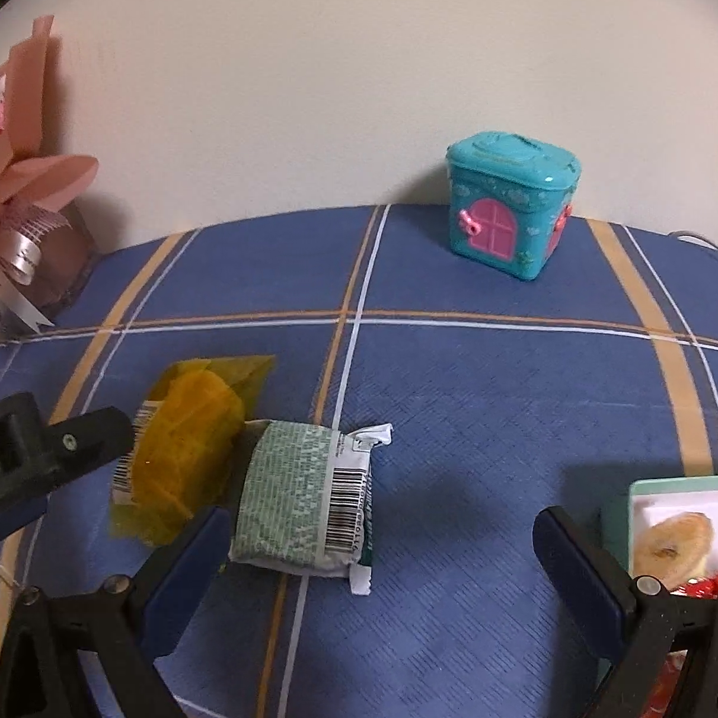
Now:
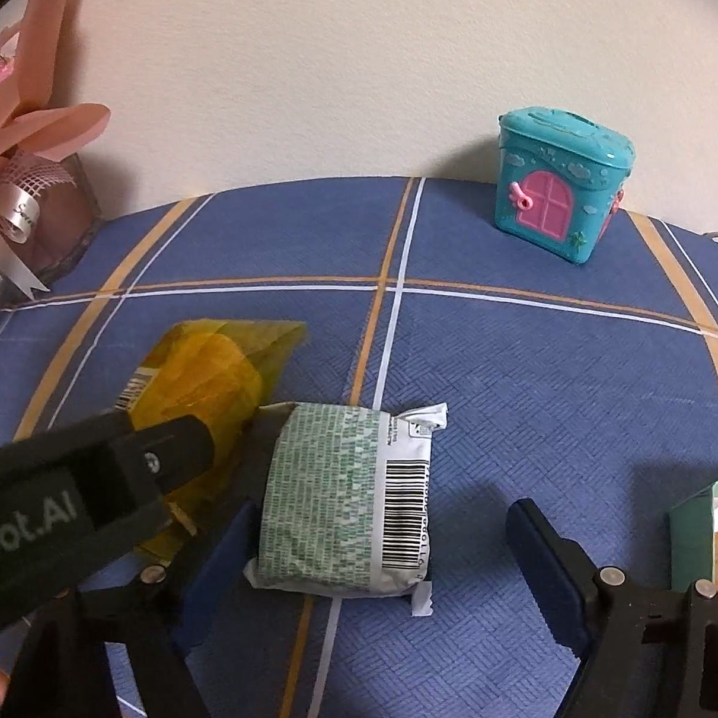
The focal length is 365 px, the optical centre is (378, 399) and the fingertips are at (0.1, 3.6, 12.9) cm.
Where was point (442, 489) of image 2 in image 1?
[387, 491]
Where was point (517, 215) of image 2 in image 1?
[468, 240]
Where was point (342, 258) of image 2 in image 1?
[311, 293]
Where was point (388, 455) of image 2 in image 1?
[335, 464]
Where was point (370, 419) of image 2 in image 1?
[324, 435]
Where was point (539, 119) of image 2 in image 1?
[481, 150]
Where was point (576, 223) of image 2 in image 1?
[521, 244]
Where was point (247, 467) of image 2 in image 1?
[237, 472]
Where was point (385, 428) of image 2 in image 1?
[335, 443]
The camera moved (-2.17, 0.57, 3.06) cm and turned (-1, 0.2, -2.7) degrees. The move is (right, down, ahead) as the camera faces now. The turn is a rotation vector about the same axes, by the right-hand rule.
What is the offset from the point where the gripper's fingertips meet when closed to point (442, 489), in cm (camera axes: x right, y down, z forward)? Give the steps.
Same point in image 1: (387, 491)
Lens distortion: small
Without the rotation = (387, 491) rotated by (1, -0.2, 2.7) degrees = (382, 485)
Parallax in x = 382 - 442 = -60 px
Pixels from centre = 382 - 378 = 4 px
Depth = (focal length * move right - pixels from centre * move ahead) / parallax = (365 * (-2.17) - 4 * 3.06) / (-60) = (-792.05 - 12.24) / (-60) = -804.29 / (-60) = 13.4 cm
Right of the camera = (x - centre x) * depth / focal length = (442 - 378) * 13.4 / 365 = 2.3 cm
Down from the camera = (y - centre y) * depth / focal length = (489 - 399) * 13.4 / 365 = 3.3 cm
From the fingertips = (right, down, depth) - fingertips = (2.3, 3.3, 13.4) - (0.1, 3.6, 12.9) = (2.2, -0.3, 0.5) cm
Between the fingers? maybe
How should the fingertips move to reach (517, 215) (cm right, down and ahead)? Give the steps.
Same point in image 1: (468, 240)
Lens distortion: too large to triangulate
Depth by eye ≈ 19.9 cm
Right of the camera ≈ 8.9 cm
Down from the camera ≈ -11.7 cm
From the fingertips = (right, down, depth) - fingertips = (8.9, -11.7, 19.9) - (0.1, 3.6, 12.9) = (8.8, -15.3, 7.0) cm
Between the fingers? no
